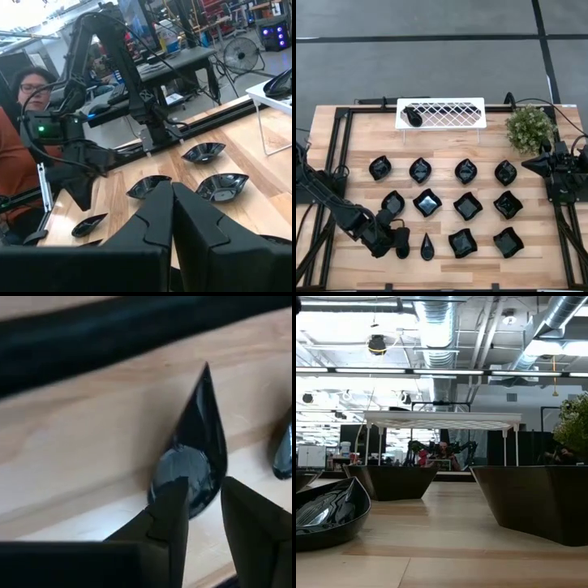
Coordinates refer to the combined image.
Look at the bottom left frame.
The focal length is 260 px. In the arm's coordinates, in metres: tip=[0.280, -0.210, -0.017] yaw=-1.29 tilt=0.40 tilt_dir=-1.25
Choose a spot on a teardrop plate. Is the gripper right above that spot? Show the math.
Teardrop plate: at (193, 454)
Spot straight below the gripper: (177, 462)
Offset right in the picture ≈ 0.009 m
Offset up in the picture ≈ 0.004 m
Picture right, in the arm's axes = (cos(yaw), sin(yaw)) = (cos(-1.29), sin(-1.29)) = (0.277, -0.961)
Picture up, in the arm's axes = (-sin(yaw), cos(yaw)) = (0.961, 0.277)
Move = offset right × picture right + offset up × picture up = 0.009 × (0.277, -0.961) + 0.004 × (0.961, 0.277) = (0.006, -0.008) m
New position = tip + move = (0.280, -0.210) + (0.006, -0.008) = (0.286, -0.218) m
Length of the move = √(0.006² + (-0.008)²) = 0.010 m
Lined up (within 0.02 m)? 0.010 < 0.02, so yes
